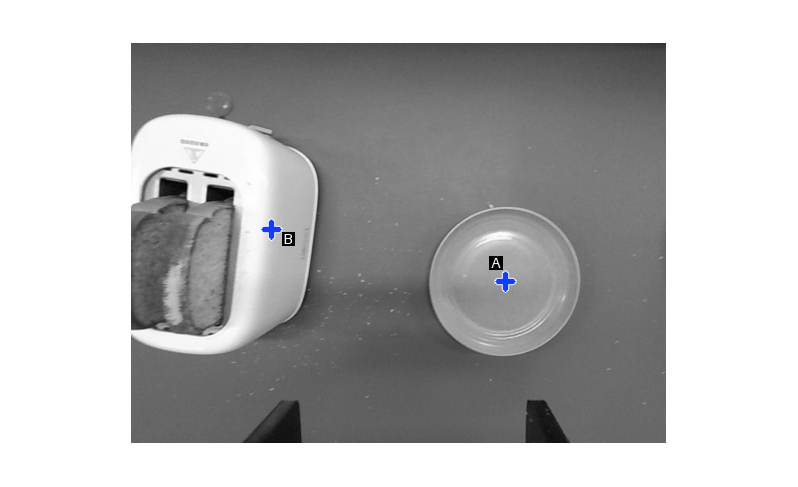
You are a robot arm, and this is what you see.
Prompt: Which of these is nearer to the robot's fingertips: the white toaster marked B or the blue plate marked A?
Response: The white toaster

